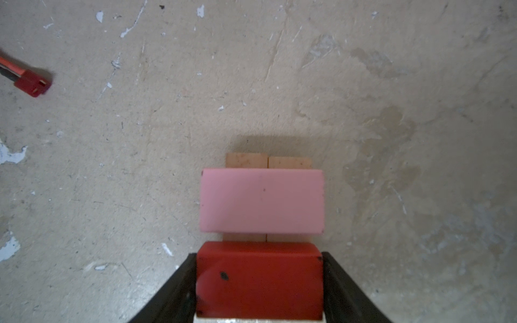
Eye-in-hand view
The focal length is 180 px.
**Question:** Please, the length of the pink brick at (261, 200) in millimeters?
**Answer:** 60

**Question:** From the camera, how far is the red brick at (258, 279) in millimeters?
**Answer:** 83

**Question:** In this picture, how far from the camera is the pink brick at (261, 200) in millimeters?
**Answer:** 88

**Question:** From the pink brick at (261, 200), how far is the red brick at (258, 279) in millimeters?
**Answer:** 33

